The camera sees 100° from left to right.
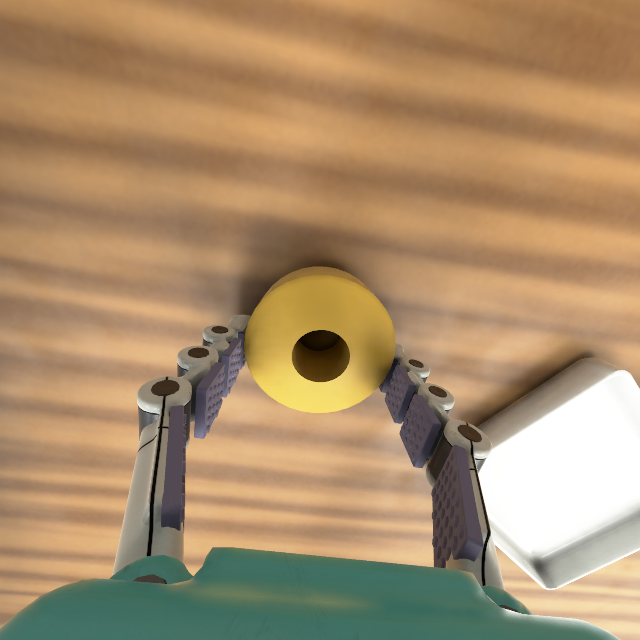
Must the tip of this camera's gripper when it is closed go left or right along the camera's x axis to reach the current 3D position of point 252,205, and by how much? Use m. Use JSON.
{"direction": "left", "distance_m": 0.034}

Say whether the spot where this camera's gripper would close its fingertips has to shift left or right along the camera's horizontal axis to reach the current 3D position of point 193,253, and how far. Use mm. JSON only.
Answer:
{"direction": "left", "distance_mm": 69}

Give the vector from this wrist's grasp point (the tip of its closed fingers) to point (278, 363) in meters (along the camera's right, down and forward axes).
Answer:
(-0.018, 0.001, -0.019)

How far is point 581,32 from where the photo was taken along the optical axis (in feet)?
0.40

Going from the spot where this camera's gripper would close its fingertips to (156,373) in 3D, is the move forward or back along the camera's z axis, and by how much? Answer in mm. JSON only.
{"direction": "forward", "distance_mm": 27}

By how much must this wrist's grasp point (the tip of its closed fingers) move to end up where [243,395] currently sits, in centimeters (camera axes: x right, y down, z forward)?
(-5.1, 3.1, 3.4)

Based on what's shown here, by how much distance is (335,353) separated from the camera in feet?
0.50

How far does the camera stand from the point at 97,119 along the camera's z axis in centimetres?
12.8

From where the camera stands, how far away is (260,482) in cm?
21.0

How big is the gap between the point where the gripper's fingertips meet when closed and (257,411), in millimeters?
72

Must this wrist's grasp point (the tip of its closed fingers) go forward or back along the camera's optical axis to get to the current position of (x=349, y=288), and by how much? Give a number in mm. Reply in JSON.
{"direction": "back", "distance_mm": 27}

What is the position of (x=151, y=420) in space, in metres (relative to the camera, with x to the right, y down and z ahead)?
(-0.050, 0.030, 0.078)

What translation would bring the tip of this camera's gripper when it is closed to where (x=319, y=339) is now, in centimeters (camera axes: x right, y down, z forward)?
(0.2, -0.9, 1.4)

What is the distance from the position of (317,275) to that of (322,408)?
71 mm

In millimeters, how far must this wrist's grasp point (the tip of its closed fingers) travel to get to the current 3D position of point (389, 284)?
61

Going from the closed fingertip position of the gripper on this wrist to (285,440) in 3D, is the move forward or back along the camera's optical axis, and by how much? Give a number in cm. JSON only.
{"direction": "forward", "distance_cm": 4.8}

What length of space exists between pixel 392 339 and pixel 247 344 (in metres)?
0.07

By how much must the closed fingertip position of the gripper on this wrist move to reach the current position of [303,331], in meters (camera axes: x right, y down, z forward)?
(-0.006, -0.015, -0.026)

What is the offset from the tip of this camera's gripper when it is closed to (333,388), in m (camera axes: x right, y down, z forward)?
(0.009, 0.014, -0.014)
